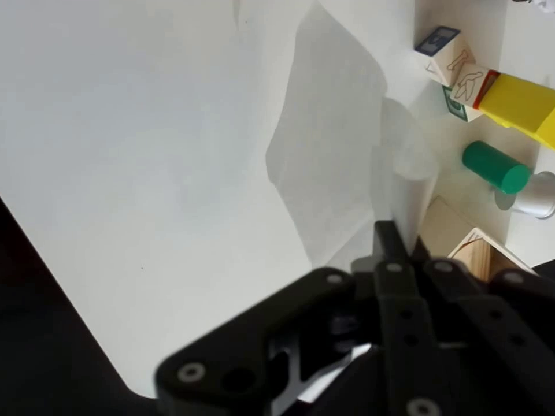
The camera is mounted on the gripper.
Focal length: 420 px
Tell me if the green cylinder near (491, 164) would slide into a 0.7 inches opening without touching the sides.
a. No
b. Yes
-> a
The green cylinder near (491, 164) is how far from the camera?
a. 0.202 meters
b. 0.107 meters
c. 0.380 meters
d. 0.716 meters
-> c
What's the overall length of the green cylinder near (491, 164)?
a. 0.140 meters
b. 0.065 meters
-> b
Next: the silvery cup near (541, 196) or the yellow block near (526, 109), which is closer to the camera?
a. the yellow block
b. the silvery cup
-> a
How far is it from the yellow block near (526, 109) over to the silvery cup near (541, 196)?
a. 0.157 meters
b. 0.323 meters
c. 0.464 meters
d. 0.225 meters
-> a
